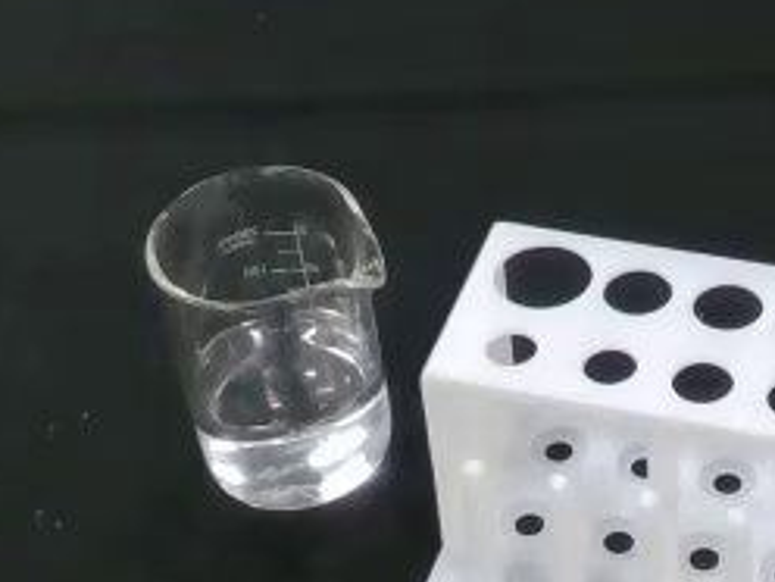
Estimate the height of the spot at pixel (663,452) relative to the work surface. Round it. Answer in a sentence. Relative to the work surface, the height of the spot at pixel (663,452) is 0.07 meters.
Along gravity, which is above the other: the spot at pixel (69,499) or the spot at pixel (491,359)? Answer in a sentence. The one that's higher is the spot at pixel (491,359).
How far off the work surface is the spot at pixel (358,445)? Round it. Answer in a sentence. The spot at pixel (358,445) is 0.02 meters above the work surface.
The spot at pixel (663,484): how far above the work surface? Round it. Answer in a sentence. Measured up from the work surface, the spot at pixel (663,484) is at 0.06 meters.
